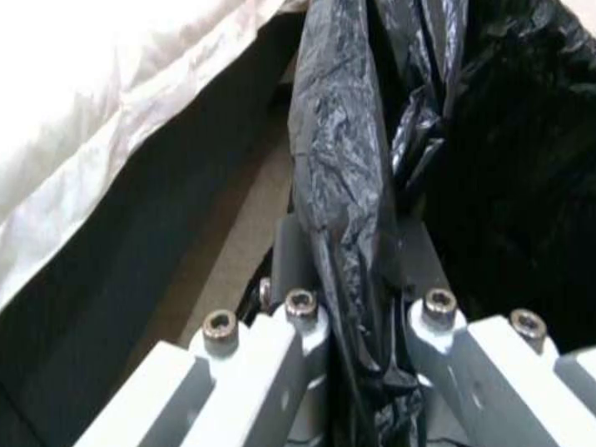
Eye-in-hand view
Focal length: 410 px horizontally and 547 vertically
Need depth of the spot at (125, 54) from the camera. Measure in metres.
0.354 metres
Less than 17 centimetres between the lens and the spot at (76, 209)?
No
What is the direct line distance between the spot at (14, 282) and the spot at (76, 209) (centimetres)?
6.0 centimetres
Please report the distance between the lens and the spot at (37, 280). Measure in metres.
0.333 metres
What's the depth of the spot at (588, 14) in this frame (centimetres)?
93.0 centimetres
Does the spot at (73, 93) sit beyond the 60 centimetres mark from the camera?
No
